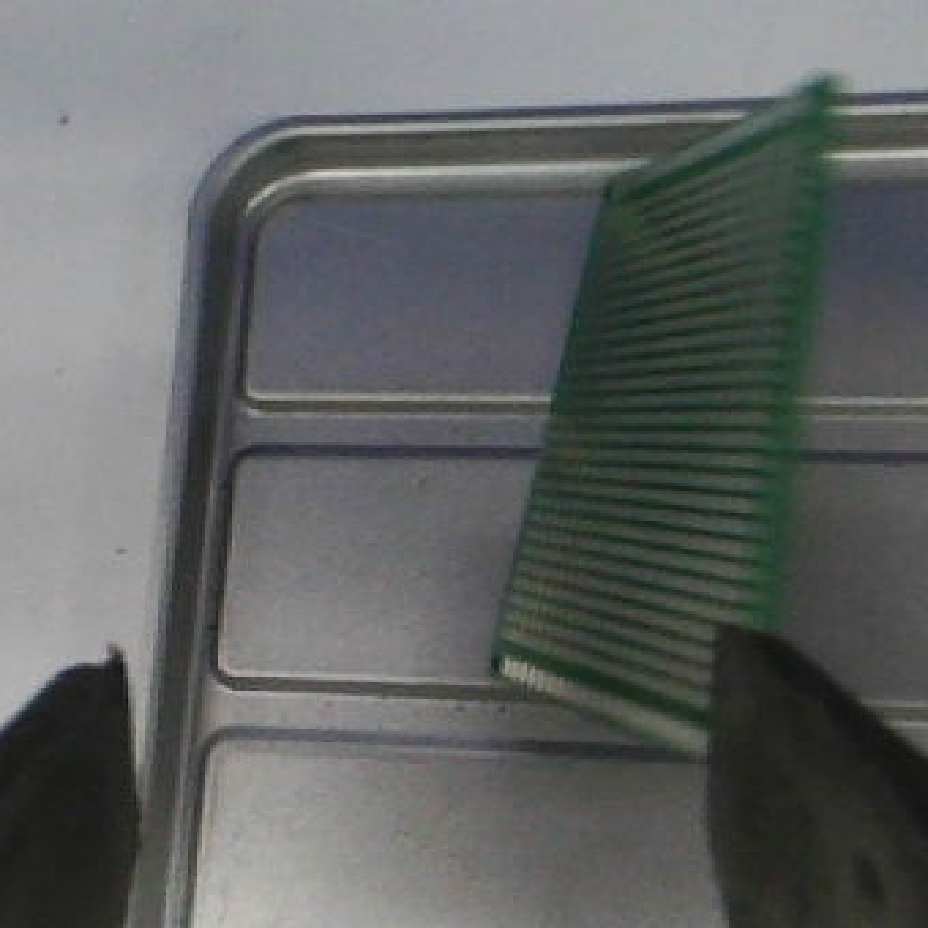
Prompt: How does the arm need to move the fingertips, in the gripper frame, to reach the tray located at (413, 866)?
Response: 0.0 inches to the left, 2.6 inches down, 2.5 inches forward

